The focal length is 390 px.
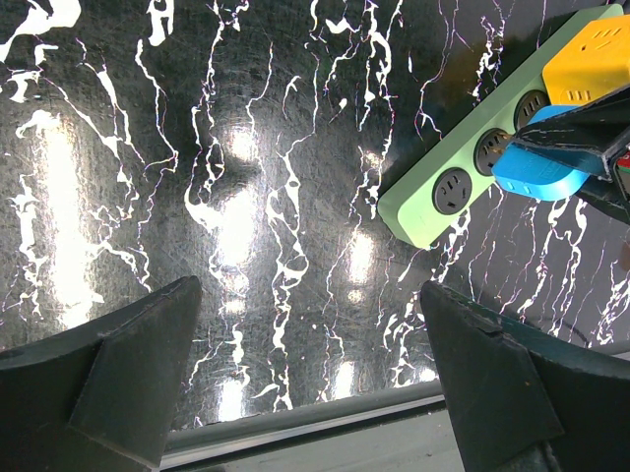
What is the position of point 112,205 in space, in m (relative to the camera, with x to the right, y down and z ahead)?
(-0.124, -0.021, 0.231)

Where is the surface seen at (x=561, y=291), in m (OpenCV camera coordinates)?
(0.282, 0.060, 0.436)

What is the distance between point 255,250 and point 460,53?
21.4 centimetres

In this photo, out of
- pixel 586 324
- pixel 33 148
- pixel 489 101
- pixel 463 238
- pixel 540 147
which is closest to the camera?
pixel 33 148

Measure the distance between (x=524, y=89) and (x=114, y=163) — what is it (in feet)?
0.95

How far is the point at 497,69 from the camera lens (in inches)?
12.08

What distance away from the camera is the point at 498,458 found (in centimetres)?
8.9

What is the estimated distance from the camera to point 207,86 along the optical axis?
0.756ft

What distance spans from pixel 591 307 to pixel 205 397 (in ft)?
1.52

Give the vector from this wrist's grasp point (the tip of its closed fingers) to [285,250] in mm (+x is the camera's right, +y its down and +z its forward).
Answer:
(-21, -11, 137)

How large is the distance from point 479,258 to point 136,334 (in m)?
0.34

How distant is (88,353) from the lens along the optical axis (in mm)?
76

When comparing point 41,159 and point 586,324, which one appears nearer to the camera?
point 41,159

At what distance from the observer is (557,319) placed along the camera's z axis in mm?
451

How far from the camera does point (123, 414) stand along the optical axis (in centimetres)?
8.9

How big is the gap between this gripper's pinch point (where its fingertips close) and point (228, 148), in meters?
0.14

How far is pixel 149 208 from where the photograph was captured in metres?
0.24

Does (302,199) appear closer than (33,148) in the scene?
No

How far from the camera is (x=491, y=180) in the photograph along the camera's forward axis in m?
0.30

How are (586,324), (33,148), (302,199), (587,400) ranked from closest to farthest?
(587,400) → (33,148) → (302,199) → (586,324)

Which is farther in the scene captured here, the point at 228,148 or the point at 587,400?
the point at 228,148

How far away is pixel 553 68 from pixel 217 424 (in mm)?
378

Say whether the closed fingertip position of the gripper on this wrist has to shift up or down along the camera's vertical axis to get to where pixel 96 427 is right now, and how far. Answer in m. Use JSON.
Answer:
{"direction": "down", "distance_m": 0.019}

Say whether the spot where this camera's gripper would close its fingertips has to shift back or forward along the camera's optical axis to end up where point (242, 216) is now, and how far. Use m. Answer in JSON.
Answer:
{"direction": "forward", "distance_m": 0.116}

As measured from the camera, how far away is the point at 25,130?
204mm

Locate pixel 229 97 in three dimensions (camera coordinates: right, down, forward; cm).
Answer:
(-5.4, -8.8, 23.8)

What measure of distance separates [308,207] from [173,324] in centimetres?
17.4
